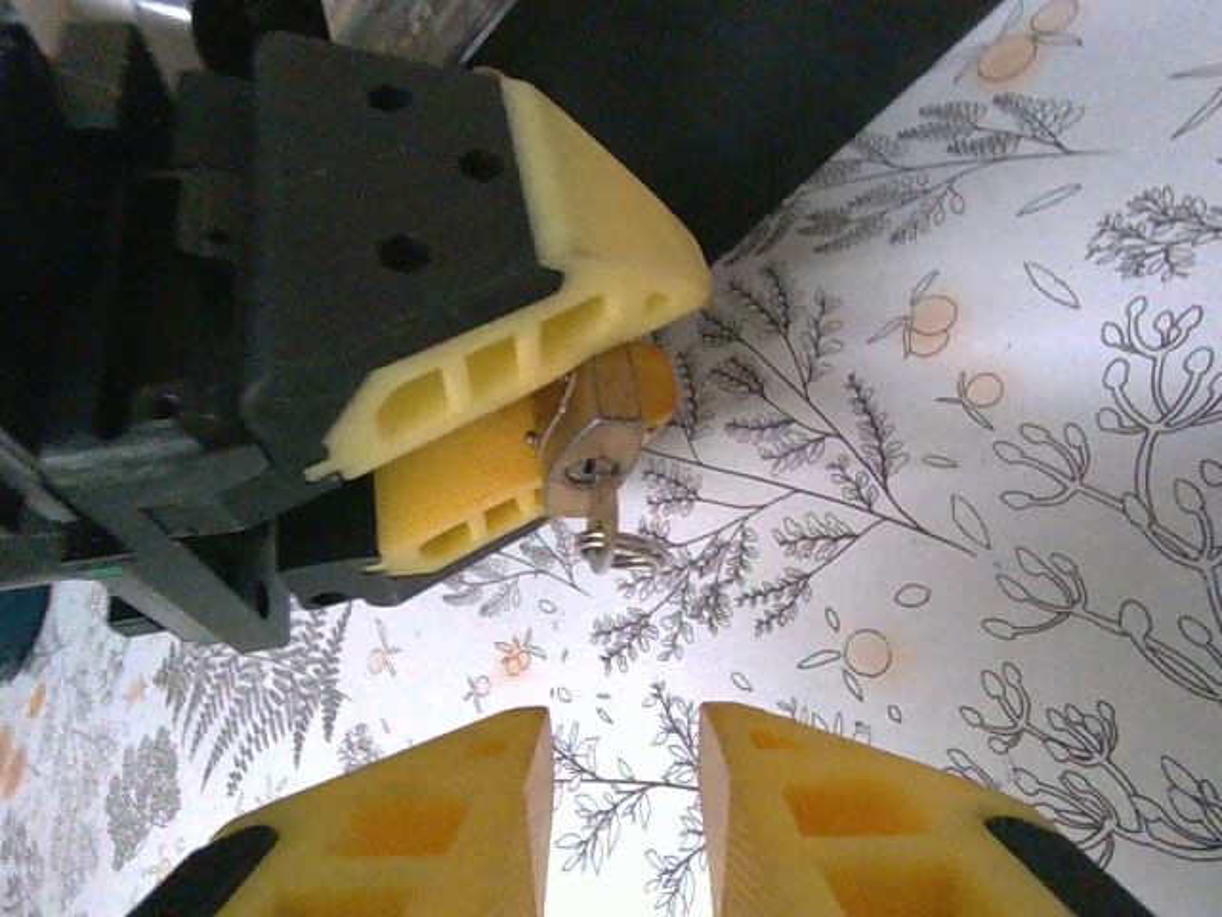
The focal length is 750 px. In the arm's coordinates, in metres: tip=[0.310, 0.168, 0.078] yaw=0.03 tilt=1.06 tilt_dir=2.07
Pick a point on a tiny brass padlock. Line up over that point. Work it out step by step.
Tiny brass padlock: at (625, 396)
Where the gripper would land: (842, 761)
Gap right in the picture ≈ 0.004 m
Gap up in the picture ≈ 0.047 m
Picture right, in the arm's axes = (cos(yaw), sin(yaw)) = (cos(0.03), sin(0.03)) = (1.000, 0.030)
Picture up, in the arm's axes = (-sin(yaw), cos(yaw)) = (-0.030, 1.000)
Move = gap right * picture right + gap up * picture up = 0.004 * (1.000, 0.030) + 0.047 * (-0.030, 1.000) = (0.003, 0.047) m
Target = tip + move = (0.310, 0.168) + (0.003, 0.047) = (0.313, 0.215) m
Length of the move = sqrt(0.003^2 + 0.047^2) = 0.047 m
Lined up before the move (within 0.02 m)? 0.047 >= 0.02, so no
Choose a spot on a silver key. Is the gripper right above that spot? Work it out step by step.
Silver key: at (600, 503)
Where the gripper would land: (842, 761)
Gap right in the picture ≈ -0.015 m
Gap up in the picture ≈ 0.040 m
Picture right, in the arm's axes = (cos(yaw), sin(yaw)) = (cos(0.03), sin(0.03)) = (1.000, 0.030)
Picture up, in the arm's axes = (-sin(yaw), cos(yaw)) = (-0.030, 1.000)
Move = gap right * picture right + gap up * picture up = -0.015 * (1.000, 0.030) + 0.040 * (-0.030, 1.000) = (-0.016, 0.040) m
Target = tip + move = (0.310, 0.168) + (-0.016, 0.040) = (0.294, 0.208) m
Length of the move = sqrt((-0.016)^2 + 0.040^2) = 0.043 m
Lined up (within 0.02 m)? 0.043 >= 0.02, so no
